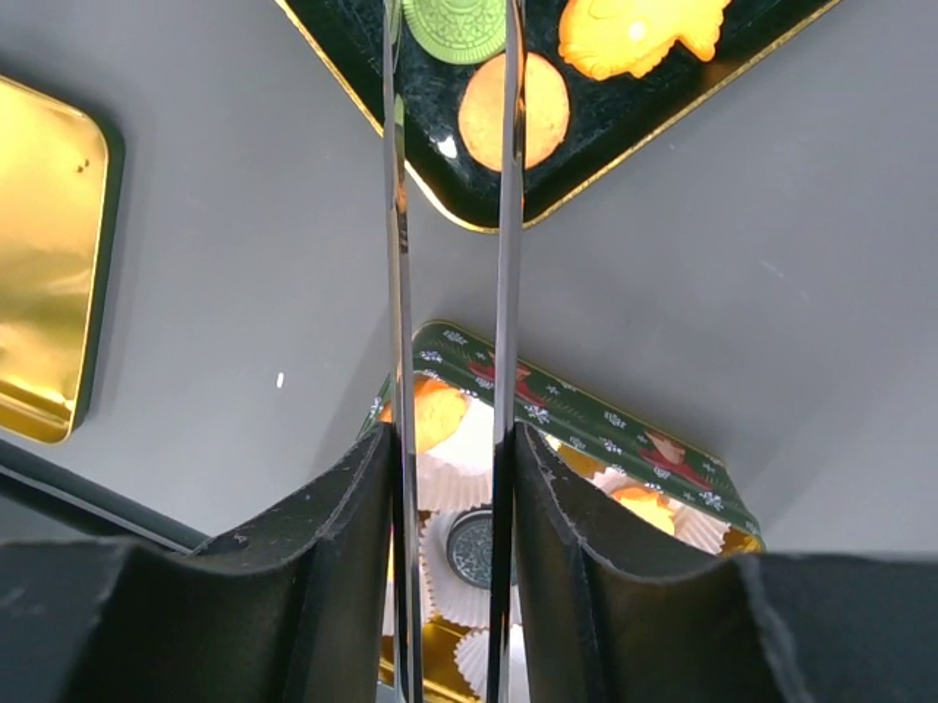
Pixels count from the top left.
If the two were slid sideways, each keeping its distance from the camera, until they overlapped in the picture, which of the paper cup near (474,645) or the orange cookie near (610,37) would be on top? the orange cookie
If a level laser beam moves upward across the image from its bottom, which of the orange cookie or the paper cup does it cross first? the paper cup
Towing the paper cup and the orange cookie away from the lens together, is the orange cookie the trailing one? yes
